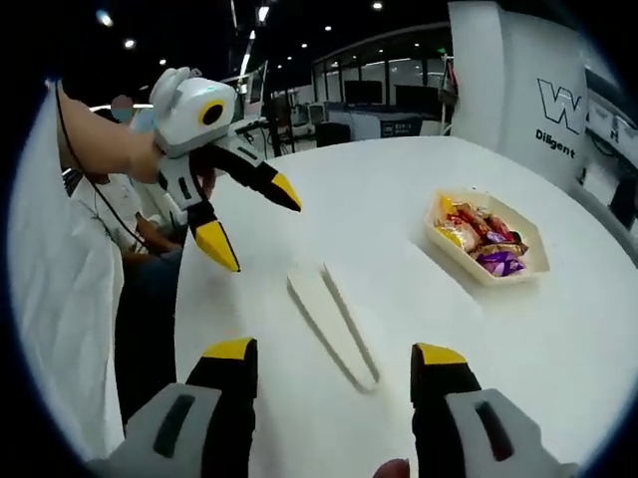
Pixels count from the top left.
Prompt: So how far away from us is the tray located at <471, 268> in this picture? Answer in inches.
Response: It's 7.8 in away.

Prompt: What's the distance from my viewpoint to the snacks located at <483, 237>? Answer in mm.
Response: Around 221 mm.

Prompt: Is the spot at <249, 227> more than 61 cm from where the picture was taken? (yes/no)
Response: No.

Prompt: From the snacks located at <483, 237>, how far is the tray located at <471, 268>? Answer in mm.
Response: 59 mm

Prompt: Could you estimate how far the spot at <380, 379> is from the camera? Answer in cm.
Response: I'd say 14.5 cm.

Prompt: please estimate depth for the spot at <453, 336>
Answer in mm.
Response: 164 mm or so.

